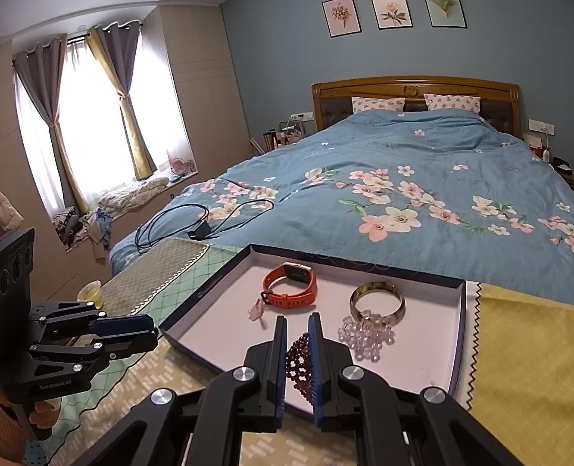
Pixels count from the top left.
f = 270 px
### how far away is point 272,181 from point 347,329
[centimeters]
Estimated: 95 centimeters.

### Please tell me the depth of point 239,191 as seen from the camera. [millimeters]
About 1080 millimeters.

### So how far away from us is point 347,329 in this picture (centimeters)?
Close to 25 centimeters.

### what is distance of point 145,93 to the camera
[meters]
Somewhere near 2.13 meters.

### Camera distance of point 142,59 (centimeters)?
About 198 centimeters.

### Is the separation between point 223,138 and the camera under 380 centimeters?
yes

